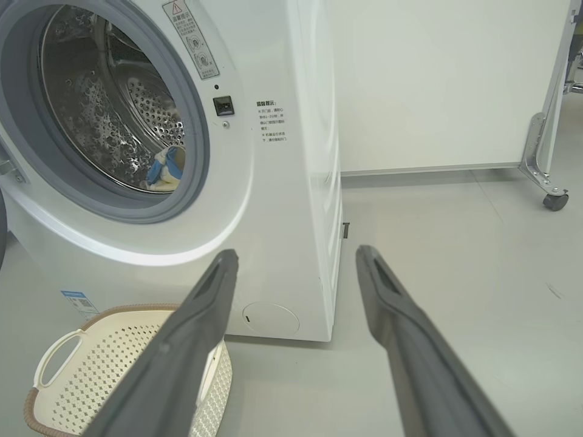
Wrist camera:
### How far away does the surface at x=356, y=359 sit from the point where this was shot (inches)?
21.8

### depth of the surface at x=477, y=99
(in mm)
860

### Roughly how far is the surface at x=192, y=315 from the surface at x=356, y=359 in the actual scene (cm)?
55.2

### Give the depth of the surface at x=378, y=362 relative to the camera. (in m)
0.542

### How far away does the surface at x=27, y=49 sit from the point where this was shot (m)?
0.396

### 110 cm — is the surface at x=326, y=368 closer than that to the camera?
Yes.

